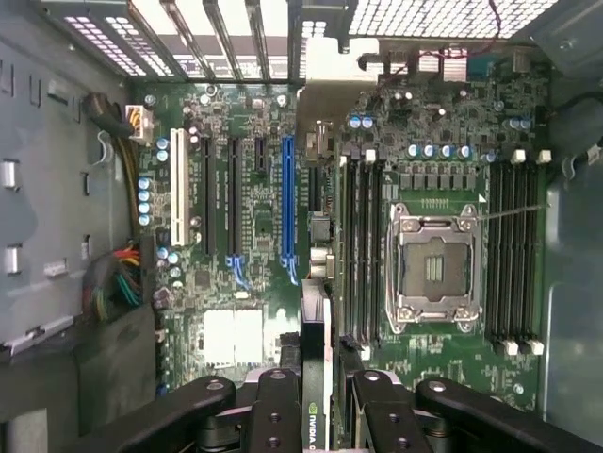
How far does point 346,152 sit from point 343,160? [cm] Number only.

1.8

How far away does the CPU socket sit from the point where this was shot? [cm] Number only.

29.2

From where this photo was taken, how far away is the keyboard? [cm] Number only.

no keyboard in this image

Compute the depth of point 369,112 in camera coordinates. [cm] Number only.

28.6

